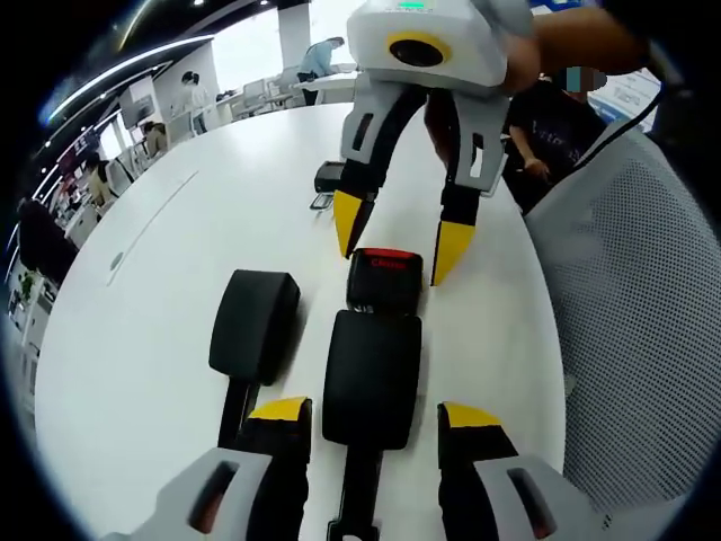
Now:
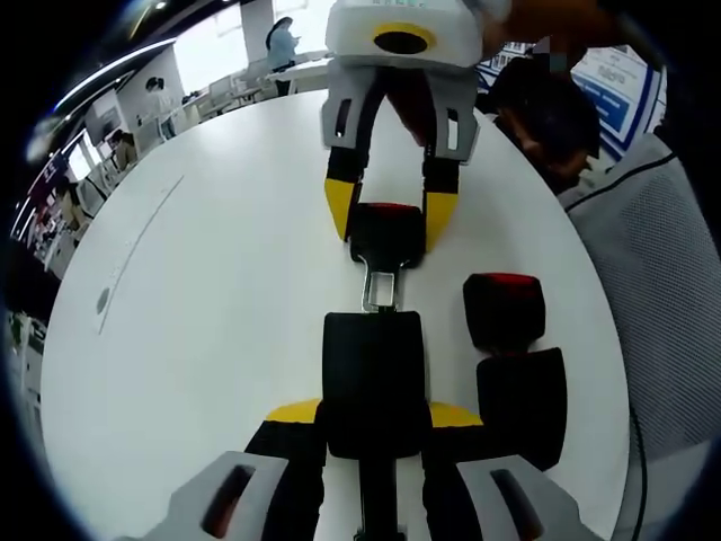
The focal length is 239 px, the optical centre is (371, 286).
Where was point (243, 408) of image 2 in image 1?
[185, 330]
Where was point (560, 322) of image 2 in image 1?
[472, 309]
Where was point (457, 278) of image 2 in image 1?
hidden
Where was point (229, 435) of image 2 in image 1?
[171, 349]
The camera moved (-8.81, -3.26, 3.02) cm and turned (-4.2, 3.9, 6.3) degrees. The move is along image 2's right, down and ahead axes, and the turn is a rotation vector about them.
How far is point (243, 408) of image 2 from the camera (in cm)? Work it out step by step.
In image 1: (185, 330)
Lens distortion: too large to triangulate
Estimated depth ~ 12.4 cm
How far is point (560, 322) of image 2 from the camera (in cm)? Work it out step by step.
In image 1: (472, 309)
Lens distortion: too large to triangulate
Estimated depth ~ 14.9 cm
